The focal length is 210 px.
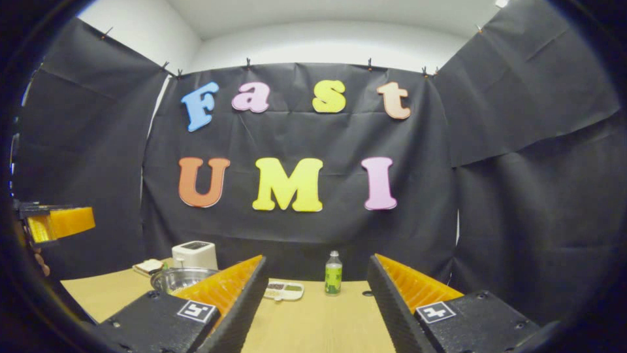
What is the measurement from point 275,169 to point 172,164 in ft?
2.075

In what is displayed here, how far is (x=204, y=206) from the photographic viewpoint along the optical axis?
1.016m

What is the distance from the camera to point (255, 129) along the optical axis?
1.134 meters

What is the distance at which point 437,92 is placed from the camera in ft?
3.567

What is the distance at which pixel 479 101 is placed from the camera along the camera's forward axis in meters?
0.739

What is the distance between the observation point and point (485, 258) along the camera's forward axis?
63.7cm

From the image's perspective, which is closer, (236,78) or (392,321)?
(392,321)

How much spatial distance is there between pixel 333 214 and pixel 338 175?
22.4 cm

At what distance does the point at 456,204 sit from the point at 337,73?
114.0 centimetres

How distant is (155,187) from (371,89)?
1460 mm

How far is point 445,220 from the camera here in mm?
950

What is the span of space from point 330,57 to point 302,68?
0.474 m

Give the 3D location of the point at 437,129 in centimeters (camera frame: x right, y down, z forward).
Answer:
(72.9, -31.2, 104.5)

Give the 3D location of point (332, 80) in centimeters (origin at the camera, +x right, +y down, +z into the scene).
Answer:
(11.6, -68.4, 119.1)

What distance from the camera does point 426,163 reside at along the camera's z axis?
1023 mm

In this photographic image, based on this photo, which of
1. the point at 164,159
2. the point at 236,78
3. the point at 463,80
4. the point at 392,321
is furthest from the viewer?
the point at 236,78

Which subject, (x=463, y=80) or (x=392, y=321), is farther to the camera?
(x=463, y=80)

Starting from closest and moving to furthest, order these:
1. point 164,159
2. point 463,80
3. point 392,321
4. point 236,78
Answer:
point 392,321, point 463,80, point 164,159, point 236,78

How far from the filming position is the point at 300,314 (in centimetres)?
52.7

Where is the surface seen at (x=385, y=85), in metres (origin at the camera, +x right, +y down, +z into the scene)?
(0.445, -0.642, 1.130)

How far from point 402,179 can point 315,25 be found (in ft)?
6.425

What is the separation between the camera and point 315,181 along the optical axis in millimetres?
1067

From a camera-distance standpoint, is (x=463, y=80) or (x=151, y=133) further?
(x=151, y=133)
